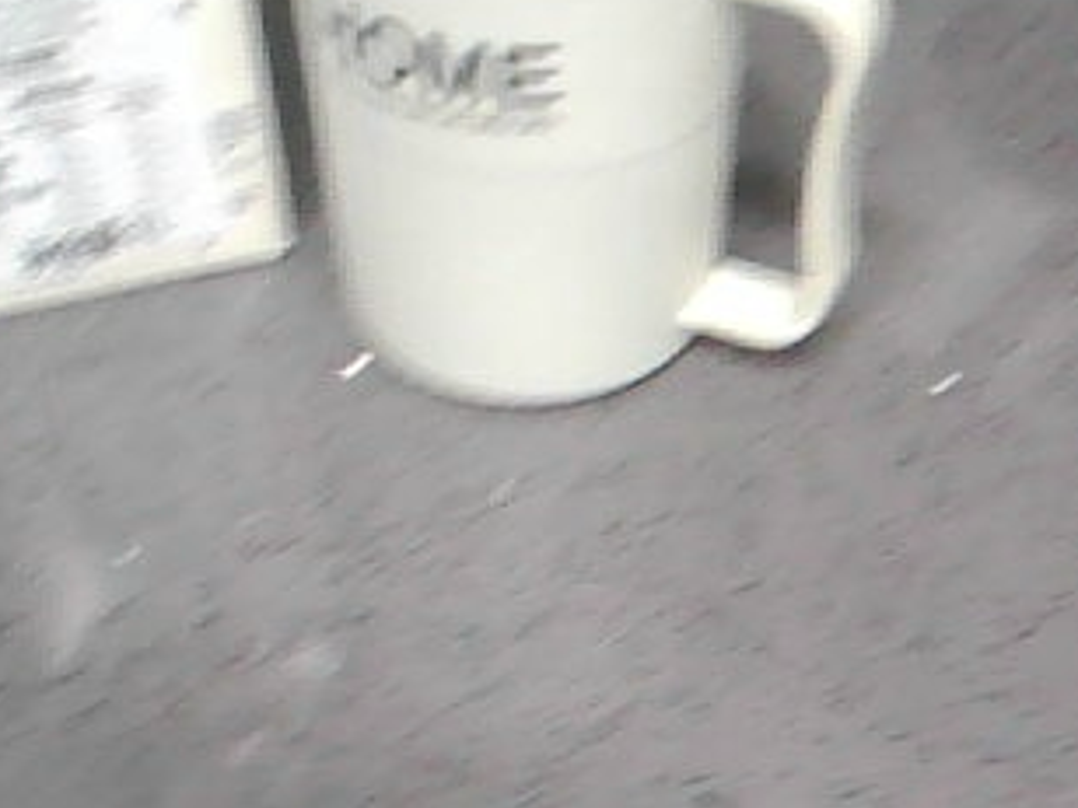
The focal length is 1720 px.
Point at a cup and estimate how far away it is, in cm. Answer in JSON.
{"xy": [519, 26], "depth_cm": 28.2}
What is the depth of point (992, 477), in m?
0.341
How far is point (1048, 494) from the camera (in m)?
0.338
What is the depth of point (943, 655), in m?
0.309
